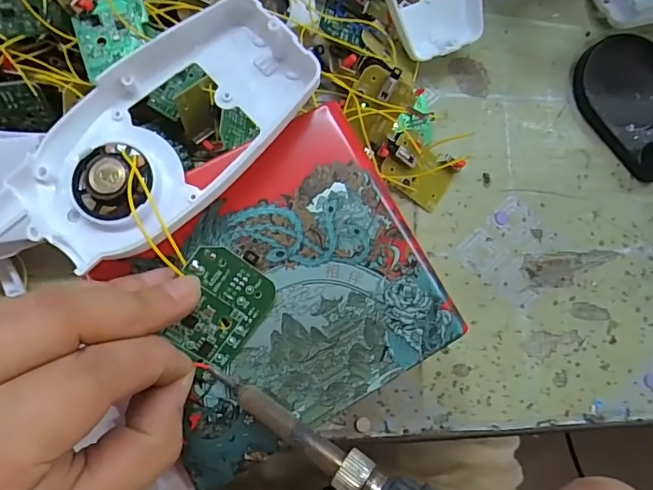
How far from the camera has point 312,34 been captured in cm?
27.4

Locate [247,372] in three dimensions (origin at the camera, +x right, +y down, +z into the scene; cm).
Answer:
(-2.9, 4.7, 18.0)

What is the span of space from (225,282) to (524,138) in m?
0.224

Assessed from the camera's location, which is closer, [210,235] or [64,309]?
[64,309]

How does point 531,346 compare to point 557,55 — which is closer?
point 531,346

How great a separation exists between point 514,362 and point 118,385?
0.748ft

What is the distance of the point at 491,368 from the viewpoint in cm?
28.6

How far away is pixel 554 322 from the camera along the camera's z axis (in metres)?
0.293

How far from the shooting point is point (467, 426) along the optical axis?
0.279 m

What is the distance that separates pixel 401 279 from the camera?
0.189m

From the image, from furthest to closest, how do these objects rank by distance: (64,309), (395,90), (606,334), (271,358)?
1. (606,334)
2. (395,90)
3. (271,358)
4. (64,309)

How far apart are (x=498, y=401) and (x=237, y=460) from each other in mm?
170

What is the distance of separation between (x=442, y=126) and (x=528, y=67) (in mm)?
73

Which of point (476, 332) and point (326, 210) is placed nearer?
point (326, 210)

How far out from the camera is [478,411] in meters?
0.281

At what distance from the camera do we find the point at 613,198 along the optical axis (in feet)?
1.024

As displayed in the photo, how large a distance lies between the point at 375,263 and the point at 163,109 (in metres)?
0.141

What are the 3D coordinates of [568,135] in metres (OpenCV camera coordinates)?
(0.155, -0.070, 0.314)

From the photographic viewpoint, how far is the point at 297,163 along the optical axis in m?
0.191

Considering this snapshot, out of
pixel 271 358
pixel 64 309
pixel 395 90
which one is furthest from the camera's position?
pixel 395 90

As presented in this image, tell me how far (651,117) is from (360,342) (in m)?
0.267

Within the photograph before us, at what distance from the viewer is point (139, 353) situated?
0.142m

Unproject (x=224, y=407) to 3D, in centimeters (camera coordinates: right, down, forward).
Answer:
(-3.7, 5.8, 17.7)
